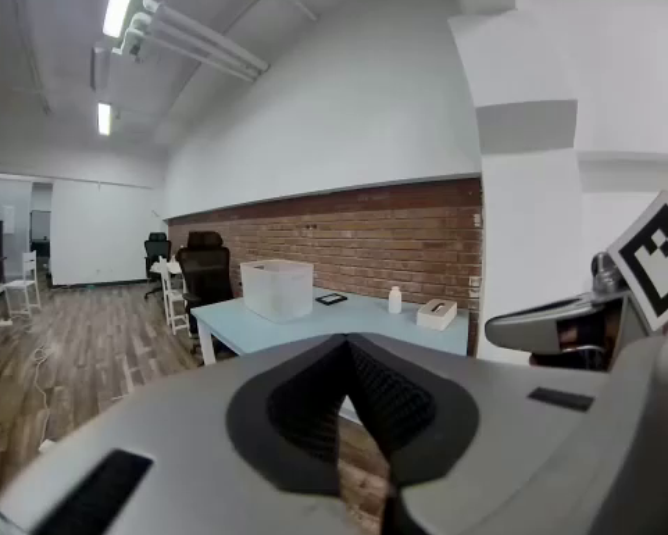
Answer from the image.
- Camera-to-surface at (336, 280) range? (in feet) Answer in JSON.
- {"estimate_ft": 4.6}
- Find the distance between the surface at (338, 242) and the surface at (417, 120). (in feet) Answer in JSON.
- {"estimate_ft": 2.8}
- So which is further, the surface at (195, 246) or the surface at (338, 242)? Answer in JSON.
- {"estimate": "surface at (195, 246)"}
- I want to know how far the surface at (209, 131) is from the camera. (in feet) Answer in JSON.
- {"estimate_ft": 7.1}
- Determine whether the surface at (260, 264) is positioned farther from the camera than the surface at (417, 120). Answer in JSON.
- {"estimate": true}
